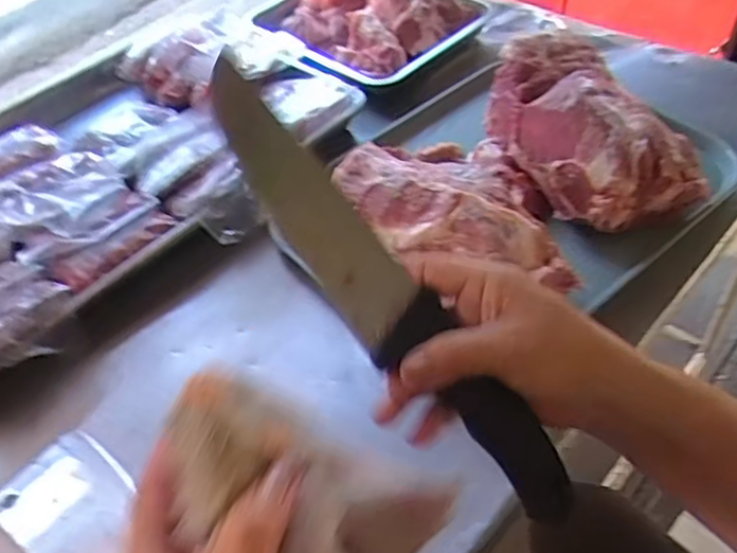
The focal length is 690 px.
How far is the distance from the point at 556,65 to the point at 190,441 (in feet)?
2.087

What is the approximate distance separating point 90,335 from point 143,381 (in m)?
0.072

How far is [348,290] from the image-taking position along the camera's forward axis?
0.382 metres

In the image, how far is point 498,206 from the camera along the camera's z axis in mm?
619

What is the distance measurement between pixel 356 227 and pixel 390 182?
0.932 feet

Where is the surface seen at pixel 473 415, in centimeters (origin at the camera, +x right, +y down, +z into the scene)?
(5.7, 7.5, 37.4)

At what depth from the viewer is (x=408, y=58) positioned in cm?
94.2

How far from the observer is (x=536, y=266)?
602 mm

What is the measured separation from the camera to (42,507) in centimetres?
57.8

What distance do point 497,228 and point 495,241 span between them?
0.013m

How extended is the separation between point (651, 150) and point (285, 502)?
0.540 m

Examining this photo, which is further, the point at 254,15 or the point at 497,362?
the point at 254,15

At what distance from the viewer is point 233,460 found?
0.905ft

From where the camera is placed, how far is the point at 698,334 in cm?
116.9

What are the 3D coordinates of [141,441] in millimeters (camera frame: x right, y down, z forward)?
(-203, 147, 621)

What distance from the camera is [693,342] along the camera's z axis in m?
1.181

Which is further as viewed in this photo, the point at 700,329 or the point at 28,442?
the point at 700,329

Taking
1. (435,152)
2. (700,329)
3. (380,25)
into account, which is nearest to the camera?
(435,152)

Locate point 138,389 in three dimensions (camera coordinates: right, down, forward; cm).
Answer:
(-21.7, 10.6, 65.4)

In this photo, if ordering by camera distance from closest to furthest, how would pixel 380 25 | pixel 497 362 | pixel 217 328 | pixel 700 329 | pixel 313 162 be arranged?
pixel 497 362 < pixel 313 162 < pixel 217 328 < pixel 380 25 < pixel 700 329

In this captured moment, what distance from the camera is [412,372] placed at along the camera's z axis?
357 mm

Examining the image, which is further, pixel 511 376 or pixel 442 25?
pixel 442 25

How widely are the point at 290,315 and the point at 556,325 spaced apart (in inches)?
14.35
